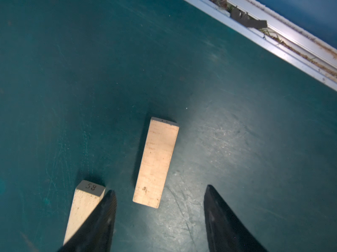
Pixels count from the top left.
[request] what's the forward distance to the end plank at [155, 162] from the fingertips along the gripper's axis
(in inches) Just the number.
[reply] 1.2
